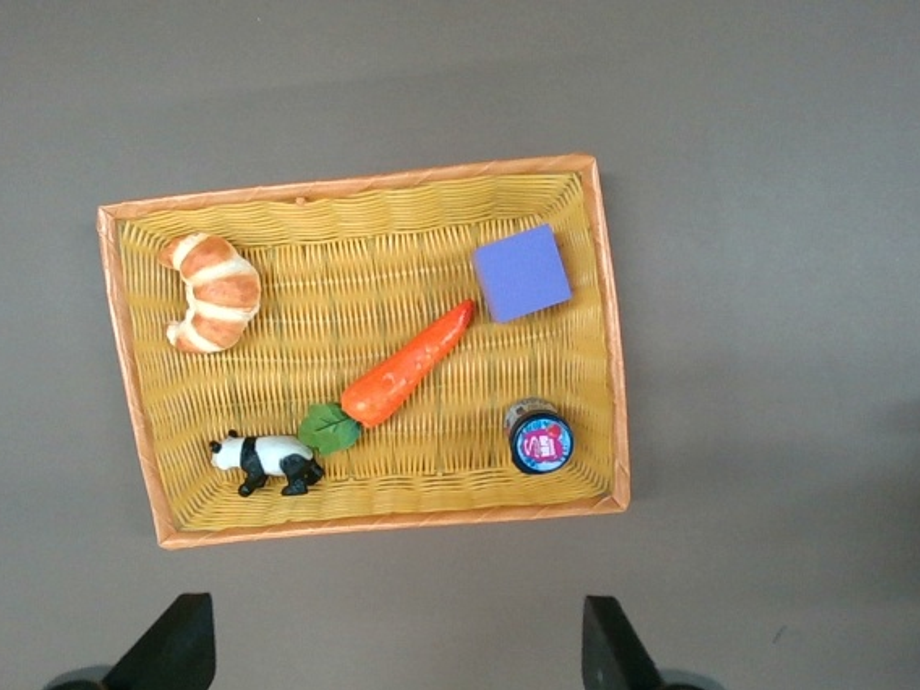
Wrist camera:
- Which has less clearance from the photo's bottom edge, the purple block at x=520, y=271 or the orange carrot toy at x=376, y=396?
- The orange carrot toy
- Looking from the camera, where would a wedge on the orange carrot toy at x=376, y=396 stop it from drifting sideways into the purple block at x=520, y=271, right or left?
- Right
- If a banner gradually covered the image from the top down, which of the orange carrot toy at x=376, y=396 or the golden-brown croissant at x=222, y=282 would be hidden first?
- The golden-brown croissant
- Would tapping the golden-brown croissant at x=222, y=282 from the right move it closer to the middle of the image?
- No
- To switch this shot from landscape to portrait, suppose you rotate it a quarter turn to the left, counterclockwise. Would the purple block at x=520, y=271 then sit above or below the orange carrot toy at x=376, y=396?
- Above
